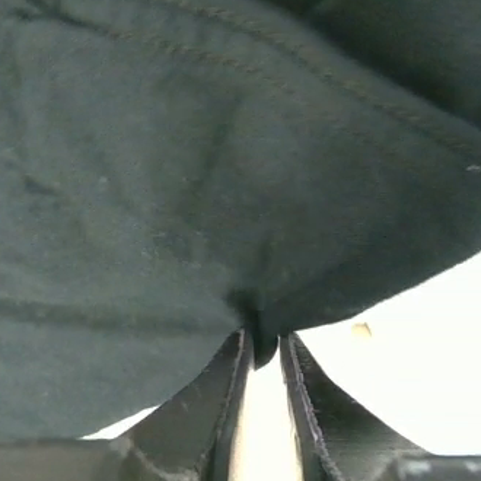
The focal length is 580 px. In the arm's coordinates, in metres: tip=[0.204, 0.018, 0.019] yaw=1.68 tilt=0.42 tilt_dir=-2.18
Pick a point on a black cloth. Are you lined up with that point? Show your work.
Black cloth: at (98, 143)
Where the gripper would land: (267, 336)
Error right in the picture ≈ -0.042 m
Error up in the picture ≈ 0.048 m
Picture right, in the arm's axes = (cos(yaw), sin(yaw)) = (cos(1.68), sin(1.68)) = (-0.109, 0.994)
Picture up, in the arm's axes = (-sin(yaw), cos(yaw)) = (-0.994, -0.109)
Move = error right × picture right + error up × picture up = -0.042 × (-0.109, 0.994) + 0.048 × (-0.994, -0.109) = (-0.043, -0.047) m
Target = tip + move = (0.204, 0.018) + (-0.043, -0.047) = (0.161, -0.029) m
Length of the move = √((-0.043)² + (-0.047)²) = 0.064 m
Lined up (within 0.02 m)? 0.064 ≥ 0.02, so no
